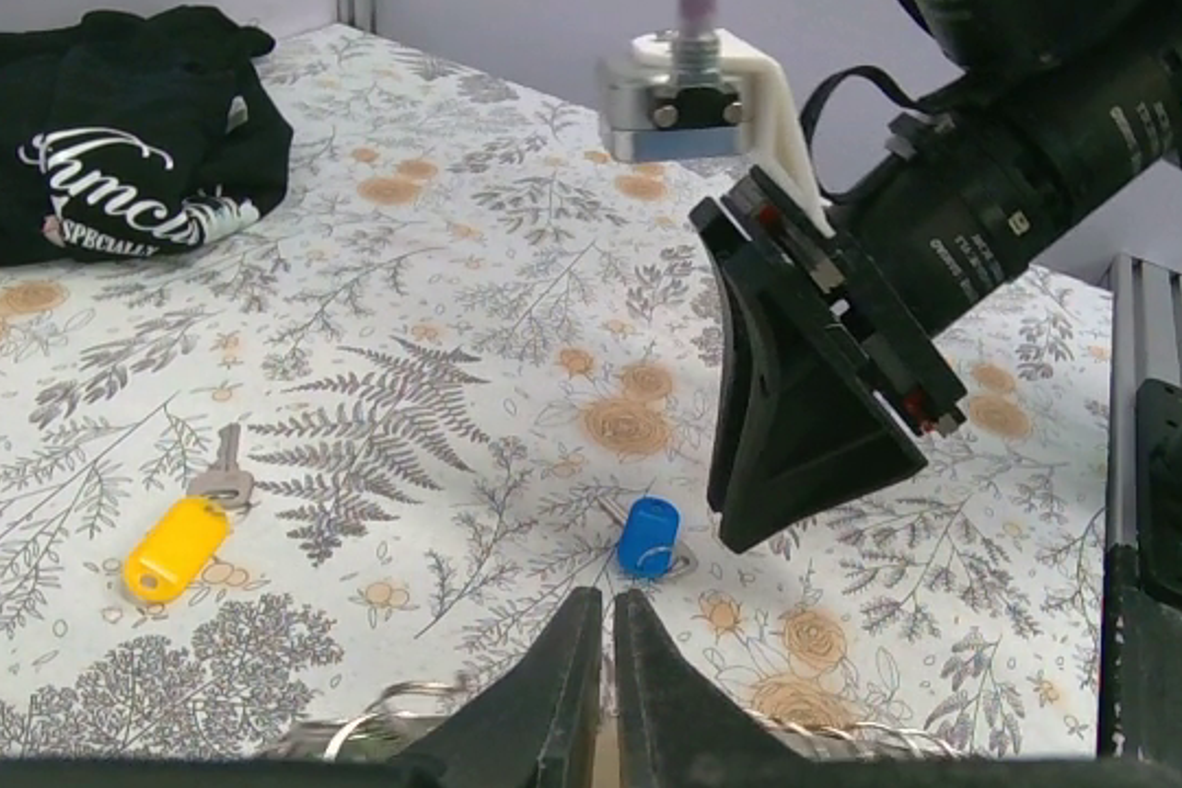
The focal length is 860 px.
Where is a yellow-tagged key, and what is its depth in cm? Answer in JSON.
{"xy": [165, 563], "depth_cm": 30.3}
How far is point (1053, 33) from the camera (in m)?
0.218
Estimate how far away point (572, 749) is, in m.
0.085
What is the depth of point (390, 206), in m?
0.540
